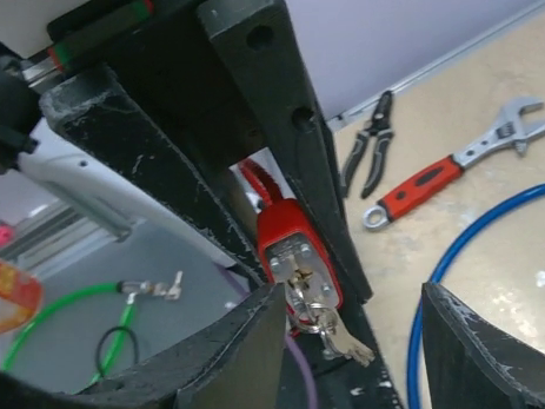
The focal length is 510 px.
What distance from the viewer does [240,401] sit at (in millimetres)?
79

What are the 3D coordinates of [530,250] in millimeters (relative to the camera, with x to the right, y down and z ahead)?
(264, 47, 490)

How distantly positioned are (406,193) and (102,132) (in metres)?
0.487

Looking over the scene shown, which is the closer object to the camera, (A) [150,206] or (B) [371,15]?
(A) [150,206]

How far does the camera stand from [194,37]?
145 millimetres

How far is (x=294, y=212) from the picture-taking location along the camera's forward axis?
17.4 cm

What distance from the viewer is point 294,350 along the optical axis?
56.1 centimetres

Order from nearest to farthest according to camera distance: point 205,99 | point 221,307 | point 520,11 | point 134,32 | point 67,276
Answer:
point 134,32 < point 205,99 < point 221,307 < point 520,11 < point 67,276

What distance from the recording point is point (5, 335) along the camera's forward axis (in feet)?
2.701

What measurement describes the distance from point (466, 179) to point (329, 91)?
0.899ft

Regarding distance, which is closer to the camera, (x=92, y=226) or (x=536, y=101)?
(x=536, y=101)

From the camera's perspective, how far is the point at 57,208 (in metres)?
1.012

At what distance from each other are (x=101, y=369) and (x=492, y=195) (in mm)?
525

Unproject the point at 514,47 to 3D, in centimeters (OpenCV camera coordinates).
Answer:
(32.5, -21.1, 64.4)

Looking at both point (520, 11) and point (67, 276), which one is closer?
point (520, 11)

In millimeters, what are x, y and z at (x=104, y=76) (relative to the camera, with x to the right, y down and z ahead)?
(-42, -33, 139)

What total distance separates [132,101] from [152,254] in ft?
2.122

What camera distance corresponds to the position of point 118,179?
17.64 inches

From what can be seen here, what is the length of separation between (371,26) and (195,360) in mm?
684

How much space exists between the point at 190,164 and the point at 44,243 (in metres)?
0.844

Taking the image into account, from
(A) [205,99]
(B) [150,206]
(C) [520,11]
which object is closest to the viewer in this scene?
(A) [205,99]

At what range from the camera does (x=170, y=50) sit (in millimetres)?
146

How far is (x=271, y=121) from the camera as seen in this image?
6.29 inches
